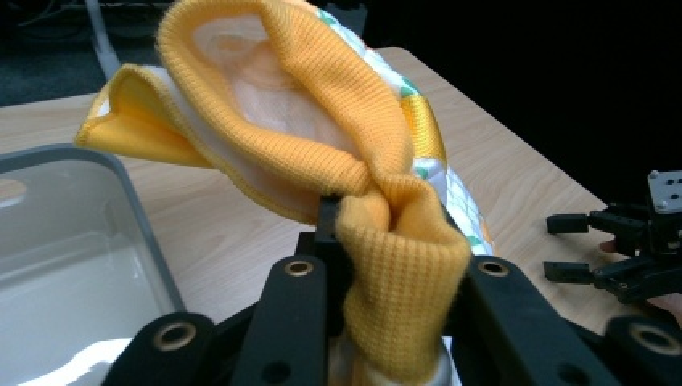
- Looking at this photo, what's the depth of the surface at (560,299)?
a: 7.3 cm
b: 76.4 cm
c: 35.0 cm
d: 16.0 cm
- c
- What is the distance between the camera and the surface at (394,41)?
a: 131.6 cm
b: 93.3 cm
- a
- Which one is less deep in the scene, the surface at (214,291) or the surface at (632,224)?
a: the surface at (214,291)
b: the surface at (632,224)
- a
